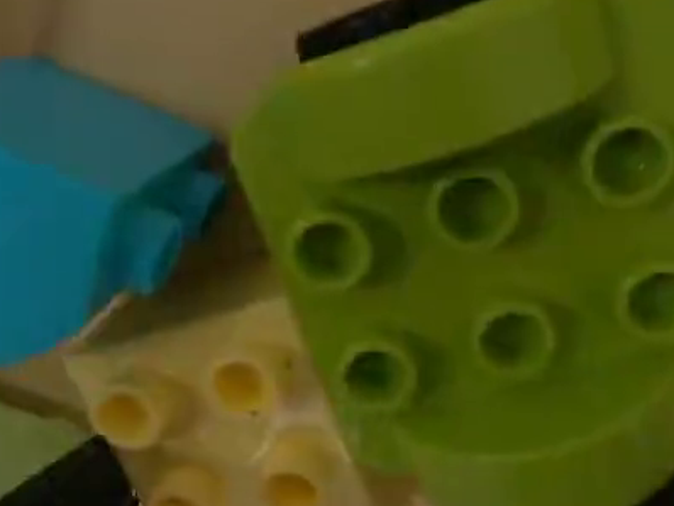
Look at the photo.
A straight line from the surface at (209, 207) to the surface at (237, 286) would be 0.011 metres long.
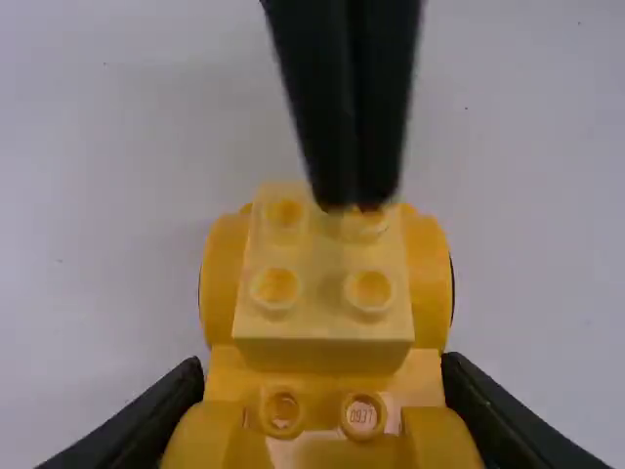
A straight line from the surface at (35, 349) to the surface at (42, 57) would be 0.144 metres long.
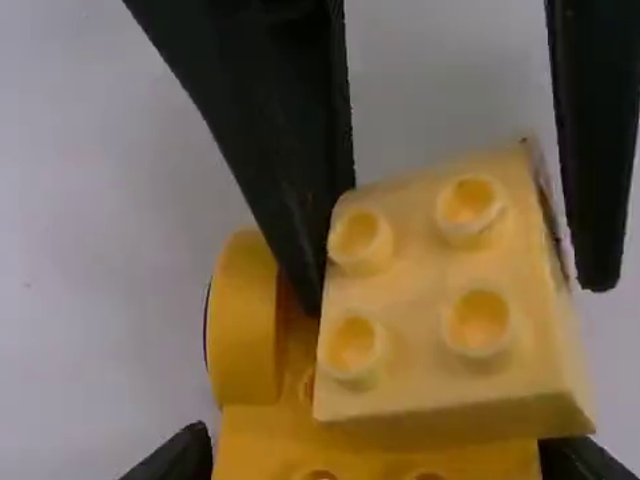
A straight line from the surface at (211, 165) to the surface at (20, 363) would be 0.065 metres long.
